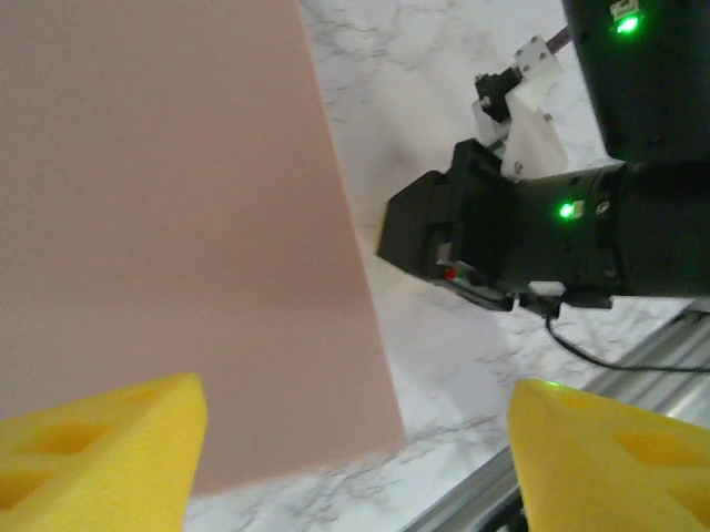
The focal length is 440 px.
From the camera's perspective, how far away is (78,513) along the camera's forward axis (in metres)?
0.05

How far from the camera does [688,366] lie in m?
0.49

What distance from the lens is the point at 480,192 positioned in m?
0.20

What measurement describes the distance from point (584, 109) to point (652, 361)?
10.99 inches

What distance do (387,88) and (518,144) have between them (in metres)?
0.12

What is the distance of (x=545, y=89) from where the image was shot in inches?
8.70

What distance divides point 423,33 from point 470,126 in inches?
3.00

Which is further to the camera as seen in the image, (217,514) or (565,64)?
(565,64)

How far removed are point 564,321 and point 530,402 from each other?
34.6cm

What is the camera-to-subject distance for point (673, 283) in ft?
0.51

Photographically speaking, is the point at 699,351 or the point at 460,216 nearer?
the point at 460,216

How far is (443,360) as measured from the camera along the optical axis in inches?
12.77

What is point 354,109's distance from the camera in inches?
11.30

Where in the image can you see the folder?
[168,221]

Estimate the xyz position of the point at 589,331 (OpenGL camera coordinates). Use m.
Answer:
(0.224, -0.064, -0.409)

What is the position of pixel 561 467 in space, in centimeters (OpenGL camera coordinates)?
(3.5, -3.4, -7.1)

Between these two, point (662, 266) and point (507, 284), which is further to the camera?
point (507, 284)

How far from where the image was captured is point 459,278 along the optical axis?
0.20 meters
